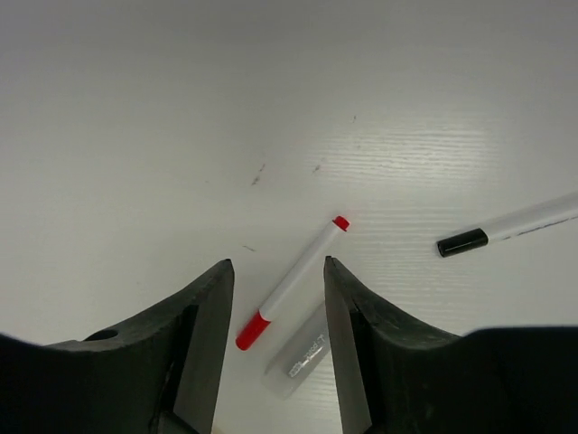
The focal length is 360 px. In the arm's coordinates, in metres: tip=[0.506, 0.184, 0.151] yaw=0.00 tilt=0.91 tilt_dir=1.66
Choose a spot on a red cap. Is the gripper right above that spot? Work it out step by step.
Red cap: at (257, 325)
Going straight down, the gripper lands at: (302, 249)
Offset right in the picture ≈ -0.034 m
Offset up in the picture ≈ -0.055 m
Picture right, in the arm's axes = (cos(yaw), sin(yaw)) = (cos(0.00), sin(0.00)) = (1.000, 0.000)
Picture up, in the arm's axes = (-sin(yaw), cos(yaw)) = (0.000, 1.000)
Move = offset right · picture right + offset up · picture up = -0.034 · (1.000, 0.000) + (-0.055) · (0.000, 1.000) = (-0.034, -0.055) m
Target = tip + move = (0.506, 0.184) + (-0.034, -0.055) = (0.472, 0.129) m
Length of the move = √((-0.034)² + (-0.055)²) = 0.065 m
Lined up (within 0.02 m)? 0.065 ≥ 0.02, so no
